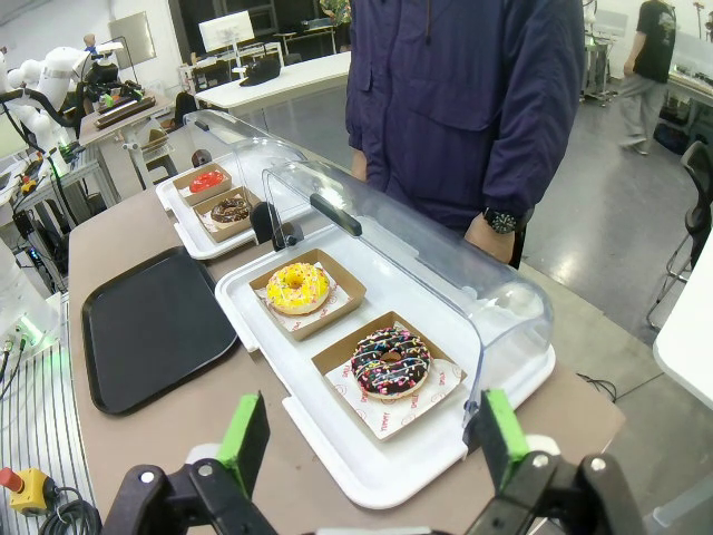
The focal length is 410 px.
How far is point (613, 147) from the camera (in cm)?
238.6
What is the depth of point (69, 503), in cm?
48.7
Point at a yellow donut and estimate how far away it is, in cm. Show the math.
Location: (298, 289)
Edges: (266, 289), (328, 289)
Apparent size = 328 - 266 = 62 px
True size ≈ 9.2 cm
Distance = focal length * true size / apparent size = 410 * 9.2 / 62 = 60.8 cm
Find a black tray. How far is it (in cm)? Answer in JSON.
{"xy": [154, 323], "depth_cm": 62.7}
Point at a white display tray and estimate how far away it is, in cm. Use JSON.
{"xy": [380, 474], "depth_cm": 37.7}
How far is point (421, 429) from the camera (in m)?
0.41
